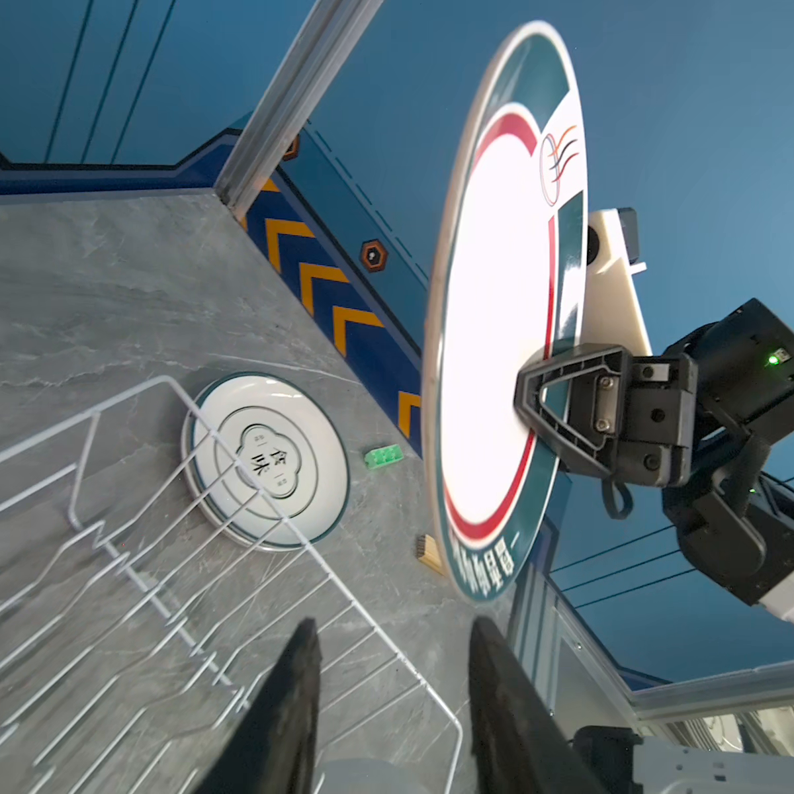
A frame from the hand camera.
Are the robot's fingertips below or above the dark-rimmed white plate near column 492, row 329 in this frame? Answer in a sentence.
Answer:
The robot's fingertips appear below the dark-rimmed white plate near column 492, row 329 in the frame.
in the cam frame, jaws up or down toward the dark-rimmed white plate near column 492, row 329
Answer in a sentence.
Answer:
To line up on the dark-rimmed white plate near column 492, row 329, the camera view shows the gripper should go up.
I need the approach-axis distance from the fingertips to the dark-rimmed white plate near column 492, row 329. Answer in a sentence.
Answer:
Depth-wise, along the approach, the dark-rimmed white plate near column 492, row 329 lies in front of the fingers by 4.1 inches.
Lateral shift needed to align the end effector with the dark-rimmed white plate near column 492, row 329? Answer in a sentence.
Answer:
Centering the tool tip on the dark-rimmed white plate near column 492, row 329 calls for a sideways translation of 1.5 inches right.
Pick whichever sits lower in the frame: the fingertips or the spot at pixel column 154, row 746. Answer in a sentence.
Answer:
In the frame, the spot at pixel column 154, row 746 appears lower than the fingertips.
